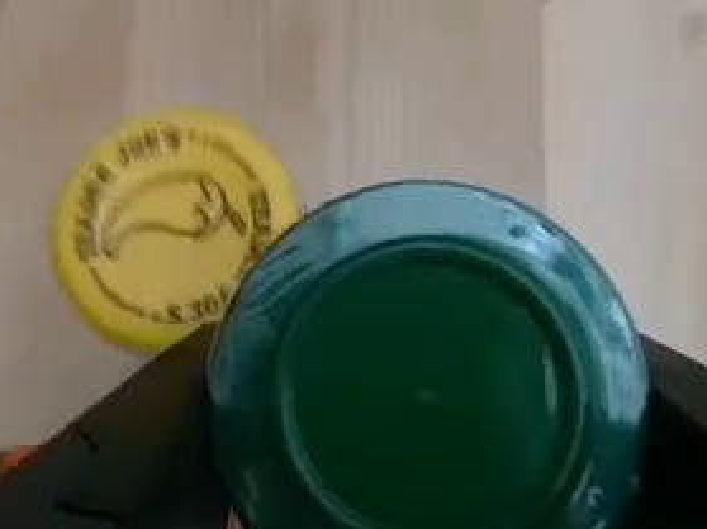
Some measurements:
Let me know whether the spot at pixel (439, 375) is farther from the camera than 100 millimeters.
no
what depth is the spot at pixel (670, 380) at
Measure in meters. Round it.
0.09 meters or so.
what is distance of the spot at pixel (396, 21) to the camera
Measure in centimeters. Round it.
Roughly 28 centimeters.
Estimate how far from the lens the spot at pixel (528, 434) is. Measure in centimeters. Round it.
It's about 8 centimeters away.
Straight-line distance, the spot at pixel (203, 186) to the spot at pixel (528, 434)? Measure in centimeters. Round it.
Somewhere around 10 centimeters.
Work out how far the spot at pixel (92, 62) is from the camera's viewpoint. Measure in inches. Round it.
Estimated at 11 inches.
